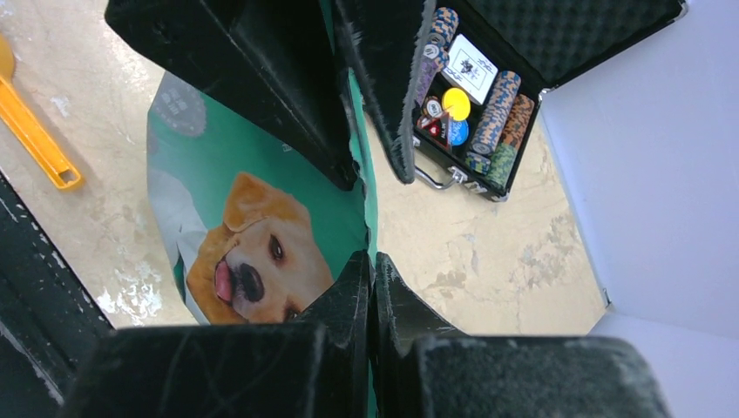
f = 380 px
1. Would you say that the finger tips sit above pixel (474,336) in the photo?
Yes.
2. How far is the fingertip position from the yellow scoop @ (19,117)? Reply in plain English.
Straight-line range from the fingertips to the yellow scoop @ (19,117): 397 millimeters.
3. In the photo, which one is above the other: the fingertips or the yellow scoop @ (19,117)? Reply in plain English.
In the photo, the yellow scoop @ (19,117) is above the fingertips.
